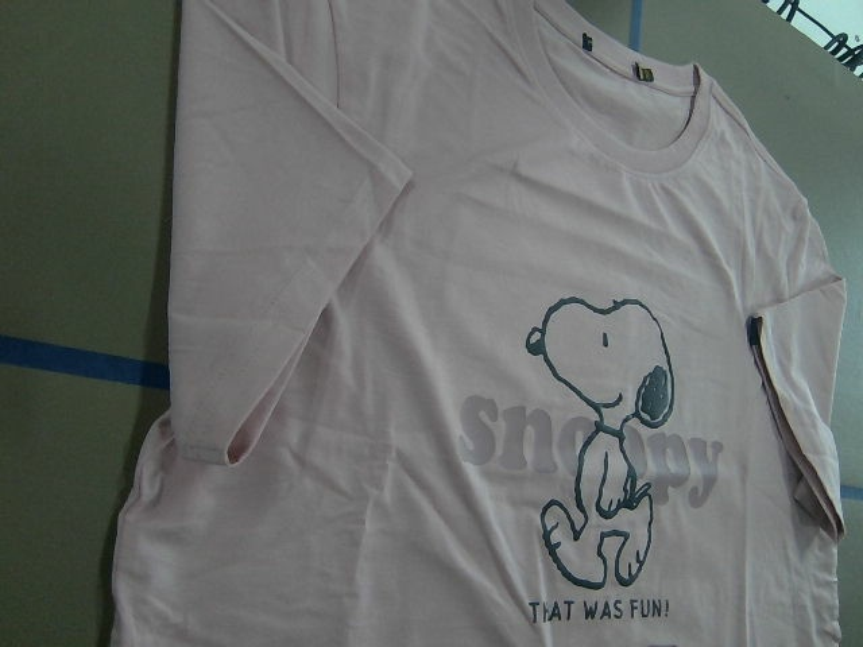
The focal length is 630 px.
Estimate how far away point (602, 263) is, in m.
0.39
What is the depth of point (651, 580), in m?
0.37
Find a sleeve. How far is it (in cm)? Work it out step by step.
Position in the image: (286, 188)
Opposite edges: (173, 229), (371, 236)
Apparent size = sqrt((371 - 173)^2 + (236 - 229)^2) = 198 px
Physical size ≈ 9.1 cm
Distance from the camera = focal length * physical size / apparent size = 630 * 9.1 / 198 = 29.0 cm
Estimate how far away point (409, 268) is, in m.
0.32
